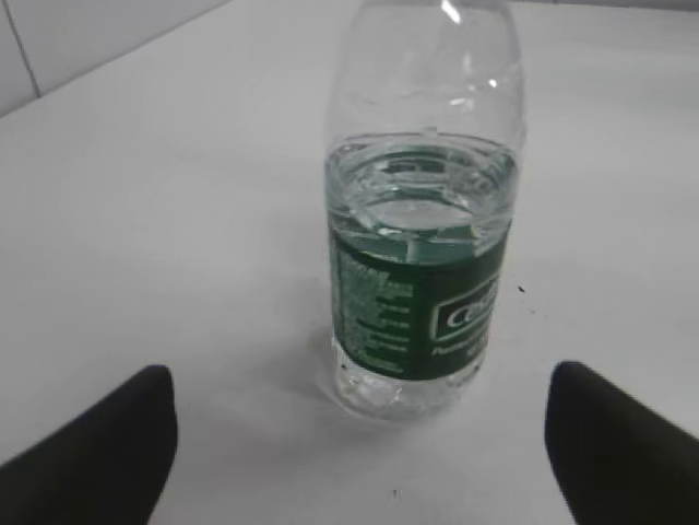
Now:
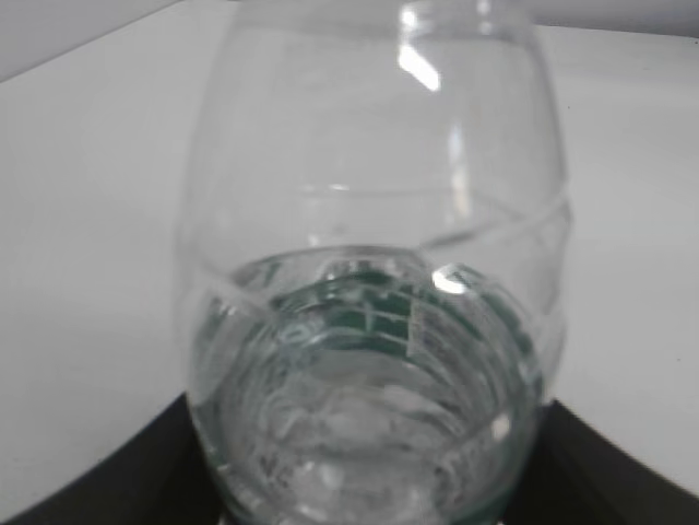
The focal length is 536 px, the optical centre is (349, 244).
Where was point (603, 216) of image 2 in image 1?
[607, 153]
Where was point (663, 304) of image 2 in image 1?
[645, 214]
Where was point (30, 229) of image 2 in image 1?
[158, 163]
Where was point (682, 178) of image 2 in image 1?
[680, 126]
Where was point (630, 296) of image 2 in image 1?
[620, 209]
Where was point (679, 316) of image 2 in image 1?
[657, 222]
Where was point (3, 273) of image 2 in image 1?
[146, 191]
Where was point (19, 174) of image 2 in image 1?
[141, 125]
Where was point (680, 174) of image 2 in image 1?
[680, 122]
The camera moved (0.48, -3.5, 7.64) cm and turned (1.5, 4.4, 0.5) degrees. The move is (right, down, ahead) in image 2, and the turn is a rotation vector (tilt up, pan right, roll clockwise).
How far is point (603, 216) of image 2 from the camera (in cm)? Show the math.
Same point in image 1: (607, 153)
Lens distortion: small
With the camera's turn undone = (607, 153) rotated by (-1.5, -4.4, -0.5) degrees = (556, 168)
Disparity in y = 168 - 216 = -48 px
Pixels from centre = 168 - 244 = -76 px
Depth = (focal length * move down - pixels from centre * move ahead) / disparity = (536 * (-3.5) - (-76) * 7.64) / (-48) = (-1876 - (-580.64)) / (-48) = -1295.36 / (-48) = 27.0 cm
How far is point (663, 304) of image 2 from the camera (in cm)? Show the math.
Same point in image 1: (645, 214)
Lens distortion: small
With the camera's turn undone = (645, 214) rotated by (-1.5, -4.4, -0.5) degrees = (593, 227)
Disparity in y = 227 - 304 = -77 px
Pixels from centre = 227 - 244 = -17 px
Depth = (focal length * move down - pixels from centre * move ahead) / disparity = (536 * (-3.5) - (-17) * 7.64) / (-77) = (-1876 - (-129.88)) / (-77) = -1746.12 / (-77) = 22.7 cm
